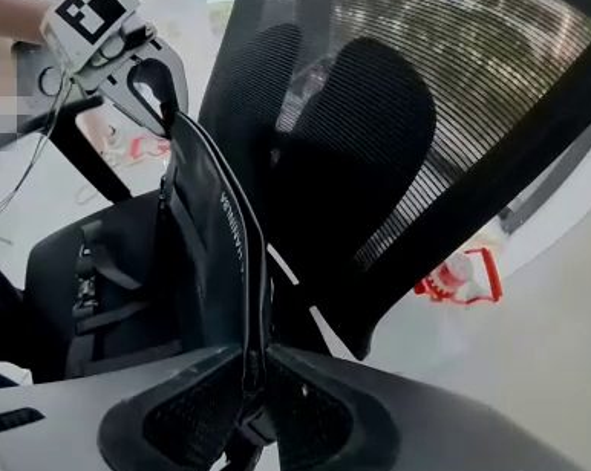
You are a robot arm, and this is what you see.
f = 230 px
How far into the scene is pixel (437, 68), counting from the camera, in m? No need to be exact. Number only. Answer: 0.16
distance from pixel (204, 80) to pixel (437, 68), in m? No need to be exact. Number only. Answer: 0.95
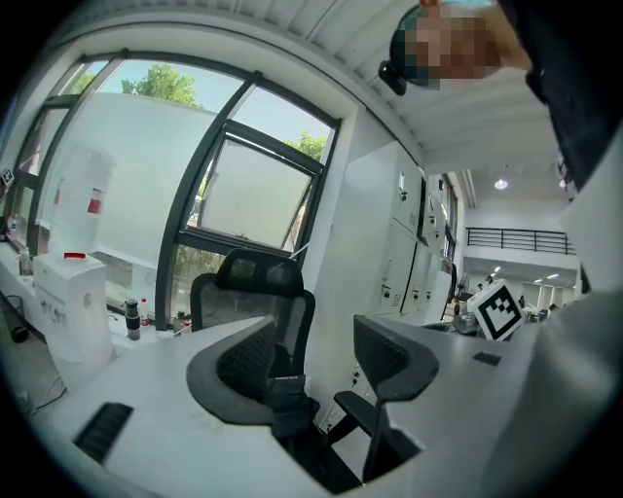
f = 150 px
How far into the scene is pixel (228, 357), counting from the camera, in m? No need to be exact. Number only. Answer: 0.05
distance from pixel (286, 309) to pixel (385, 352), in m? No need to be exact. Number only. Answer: 0.61
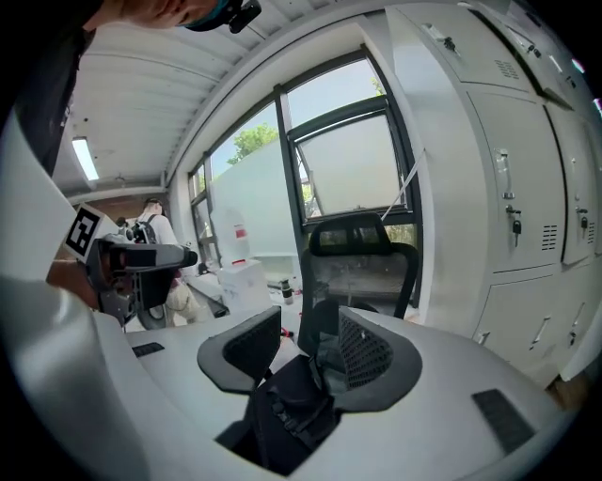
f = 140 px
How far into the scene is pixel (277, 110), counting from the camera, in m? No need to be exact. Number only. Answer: 1.06
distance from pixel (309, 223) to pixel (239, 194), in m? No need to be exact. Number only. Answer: 1.06
